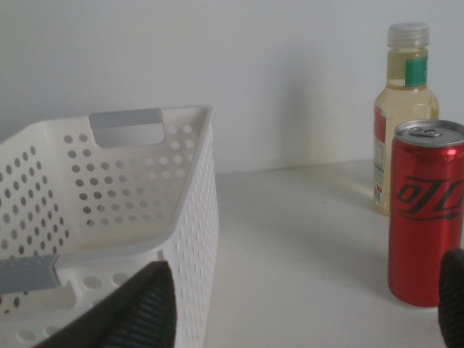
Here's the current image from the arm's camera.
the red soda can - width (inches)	2
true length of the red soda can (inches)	6
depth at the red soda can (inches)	12
